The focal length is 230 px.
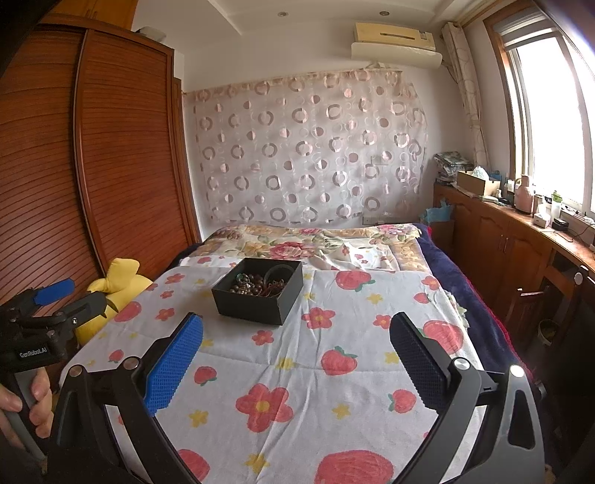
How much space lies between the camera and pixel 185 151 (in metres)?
2.06

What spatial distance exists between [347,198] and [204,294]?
75.89 inches

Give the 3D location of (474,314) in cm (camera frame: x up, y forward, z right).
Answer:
(-23.6, 64.3, 67.0)

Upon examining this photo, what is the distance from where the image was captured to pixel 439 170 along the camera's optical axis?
1.84 m

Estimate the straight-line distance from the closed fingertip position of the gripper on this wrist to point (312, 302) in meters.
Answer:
0.29

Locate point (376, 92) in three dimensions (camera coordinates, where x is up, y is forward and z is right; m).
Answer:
(1.484, 1.665, 0.752)

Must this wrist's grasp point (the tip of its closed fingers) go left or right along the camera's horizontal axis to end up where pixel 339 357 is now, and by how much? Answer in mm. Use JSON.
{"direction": "right", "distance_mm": 59}

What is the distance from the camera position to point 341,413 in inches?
8.32

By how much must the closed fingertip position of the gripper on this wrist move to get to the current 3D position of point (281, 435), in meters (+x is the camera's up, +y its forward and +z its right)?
(-0.165, 0.062, -0.018)

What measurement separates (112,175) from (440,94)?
2.70 meters

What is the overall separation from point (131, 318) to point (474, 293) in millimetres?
1162

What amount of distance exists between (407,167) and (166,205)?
2.05 meters

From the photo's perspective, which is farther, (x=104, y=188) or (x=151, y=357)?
(x=104, y=188)

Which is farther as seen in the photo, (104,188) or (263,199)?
(263,199)

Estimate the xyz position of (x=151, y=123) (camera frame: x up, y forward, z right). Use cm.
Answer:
(72.0, 95.0, -82.0)

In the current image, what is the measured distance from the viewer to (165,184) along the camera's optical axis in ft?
3.81

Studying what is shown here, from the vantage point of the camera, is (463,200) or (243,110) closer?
(463,200)

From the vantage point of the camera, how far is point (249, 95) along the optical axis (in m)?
1.82

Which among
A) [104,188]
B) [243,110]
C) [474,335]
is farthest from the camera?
[243,110]

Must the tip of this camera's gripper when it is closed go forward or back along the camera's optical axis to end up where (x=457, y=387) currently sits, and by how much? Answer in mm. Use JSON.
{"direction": "back", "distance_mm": 79}

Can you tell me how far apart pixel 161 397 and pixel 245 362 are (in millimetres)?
259

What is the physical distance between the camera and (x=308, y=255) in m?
1.23

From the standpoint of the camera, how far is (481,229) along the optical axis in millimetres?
1224

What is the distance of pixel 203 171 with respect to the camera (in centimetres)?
219.3

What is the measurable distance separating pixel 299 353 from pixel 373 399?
126mm

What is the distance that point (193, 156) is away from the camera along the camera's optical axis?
2129mm

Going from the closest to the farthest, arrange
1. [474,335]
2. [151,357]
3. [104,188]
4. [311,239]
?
[151,357] < [474,335] < [104,188] < [311,239]
